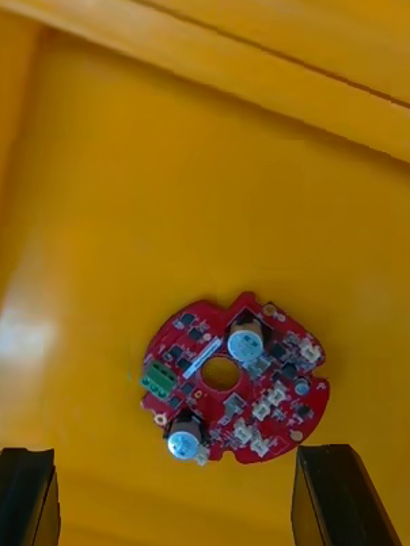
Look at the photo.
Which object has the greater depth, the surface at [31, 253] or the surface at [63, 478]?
The surface at [63, 478].
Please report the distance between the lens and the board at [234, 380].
About 27.7 centimetres.
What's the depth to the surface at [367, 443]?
About 30.5 centimetres.
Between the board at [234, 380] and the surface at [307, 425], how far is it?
About 4.2 centimetres.
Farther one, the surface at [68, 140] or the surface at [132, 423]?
The surface at [132, 423].
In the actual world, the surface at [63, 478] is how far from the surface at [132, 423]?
About 5.8 centimetres.
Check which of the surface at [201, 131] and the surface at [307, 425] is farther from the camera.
The surface at [307, 425].
